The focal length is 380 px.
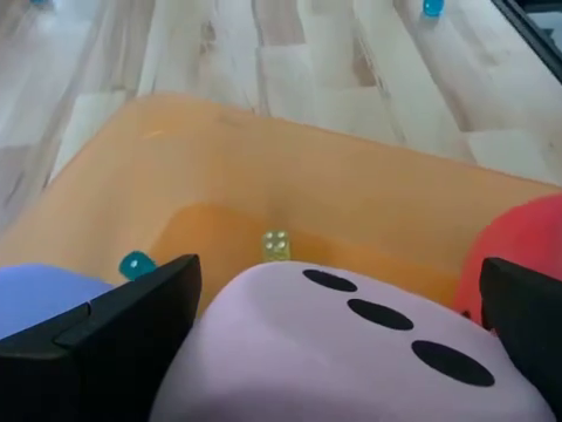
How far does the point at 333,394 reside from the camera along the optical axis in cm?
6.0

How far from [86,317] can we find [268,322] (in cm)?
3.4

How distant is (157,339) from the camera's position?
85 millimetres

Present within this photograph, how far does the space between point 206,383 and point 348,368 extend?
2.4cm

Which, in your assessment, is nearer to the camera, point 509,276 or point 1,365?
point 1,365

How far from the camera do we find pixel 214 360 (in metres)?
0.07

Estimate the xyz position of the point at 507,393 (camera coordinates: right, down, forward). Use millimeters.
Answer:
(43, 34, 68)

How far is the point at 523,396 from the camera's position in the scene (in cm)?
6.8

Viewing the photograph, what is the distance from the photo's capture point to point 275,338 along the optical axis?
69 millimetres

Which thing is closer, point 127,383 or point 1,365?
point 1,365

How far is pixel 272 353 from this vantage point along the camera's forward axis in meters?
0.07

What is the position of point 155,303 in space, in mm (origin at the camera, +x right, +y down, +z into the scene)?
(-27, 20, 84)

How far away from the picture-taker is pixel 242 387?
2.47 inches

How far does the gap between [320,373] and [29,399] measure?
42 millimetres

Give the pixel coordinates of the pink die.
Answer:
(362, 340)

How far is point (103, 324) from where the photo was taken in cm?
6.9

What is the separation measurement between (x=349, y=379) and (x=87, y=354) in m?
0.04
